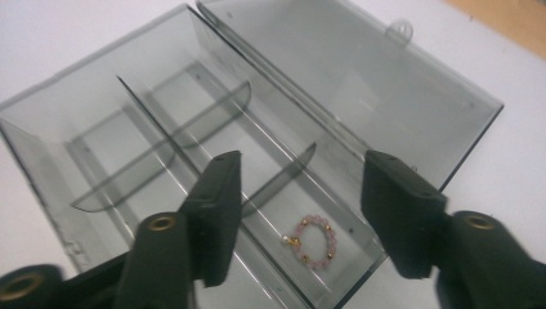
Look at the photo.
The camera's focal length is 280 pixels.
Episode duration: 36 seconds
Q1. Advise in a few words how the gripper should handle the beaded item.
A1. Grip it gently and lift slowly.

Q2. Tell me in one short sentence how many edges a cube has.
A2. A cube has 12 edges.

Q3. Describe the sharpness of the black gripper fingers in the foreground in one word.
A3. Blurry

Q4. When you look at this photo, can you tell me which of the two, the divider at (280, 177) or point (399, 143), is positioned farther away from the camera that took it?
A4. point (399, 143)

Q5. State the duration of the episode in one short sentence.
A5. The episode lasts 36 seconds.

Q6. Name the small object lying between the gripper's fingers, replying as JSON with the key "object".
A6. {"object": "beaded ring"}

